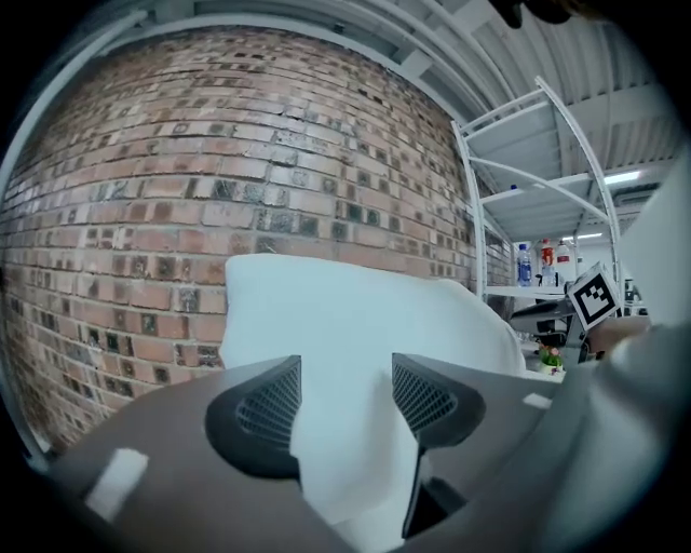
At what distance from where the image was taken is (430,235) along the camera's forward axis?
55.7 centimetres

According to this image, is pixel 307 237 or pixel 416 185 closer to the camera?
pixel 307 237

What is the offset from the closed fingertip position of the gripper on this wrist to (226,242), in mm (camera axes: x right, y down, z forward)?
(-254, -122, 181)

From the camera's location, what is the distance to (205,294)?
27.0 cm

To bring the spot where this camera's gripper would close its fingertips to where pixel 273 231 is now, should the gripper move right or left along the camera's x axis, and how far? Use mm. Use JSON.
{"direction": "left", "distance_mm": 164}

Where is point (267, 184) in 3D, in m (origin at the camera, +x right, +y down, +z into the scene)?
(-0.179, -0.211, 0.327)

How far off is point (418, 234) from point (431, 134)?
652 mm

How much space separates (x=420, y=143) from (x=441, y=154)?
16.6 centimetres

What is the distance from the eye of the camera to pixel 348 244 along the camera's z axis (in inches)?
16.19

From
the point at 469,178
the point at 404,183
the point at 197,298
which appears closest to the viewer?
the point at 197,298

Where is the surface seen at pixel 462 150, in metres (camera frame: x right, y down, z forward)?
(0.628, -0.666, 0.626)

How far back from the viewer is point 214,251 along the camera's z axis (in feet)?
0.920

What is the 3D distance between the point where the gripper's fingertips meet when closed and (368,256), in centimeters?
34.7

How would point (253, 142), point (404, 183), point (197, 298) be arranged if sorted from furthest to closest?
1. point (404, 183)
2. point (253, 142)
3. point (197, 298)

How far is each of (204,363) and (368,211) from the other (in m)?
0.554

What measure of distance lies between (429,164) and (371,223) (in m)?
0.479

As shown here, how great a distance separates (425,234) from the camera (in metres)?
0.545

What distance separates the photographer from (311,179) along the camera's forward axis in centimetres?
37.3

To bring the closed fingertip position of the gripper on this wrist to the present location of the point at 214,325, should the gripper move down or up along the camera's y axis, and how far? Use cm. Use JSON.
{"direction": "down", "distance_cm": 5.1}

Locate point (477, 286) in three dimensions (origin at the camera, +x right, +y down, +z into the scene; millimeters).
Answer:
(575, 50, 589)

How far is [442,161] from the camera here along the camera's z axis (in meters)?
0.650

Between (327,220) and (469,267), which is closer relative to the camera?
(327,220)

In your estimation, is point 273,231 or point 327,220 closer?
point 273,231

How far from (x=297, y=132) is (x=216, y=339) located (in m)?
0.555

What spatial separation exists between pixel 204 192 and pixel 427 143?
908 millimetres

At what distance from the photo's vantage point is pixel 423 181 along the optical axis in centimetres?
56.4

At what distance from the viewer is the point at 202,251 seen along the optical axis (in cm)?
26.9
